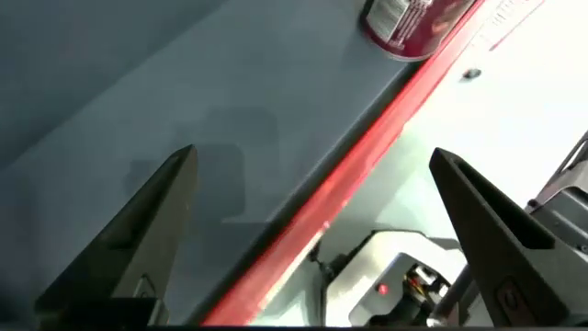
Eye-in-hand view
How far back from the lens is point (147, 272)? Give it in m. Around 0.080 m.
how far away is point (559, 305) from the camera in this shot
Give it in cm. Close to 6.4 cm.
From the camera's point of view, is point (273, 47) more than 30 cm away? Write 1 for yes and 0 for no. 0
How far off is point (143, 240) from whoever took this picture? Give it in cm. 7.8 cm, roughly.
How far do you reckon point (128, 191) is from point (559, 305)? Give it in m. About 0.187 m, straight-line.
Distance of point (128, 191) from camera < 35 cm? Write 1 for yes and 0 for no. 1
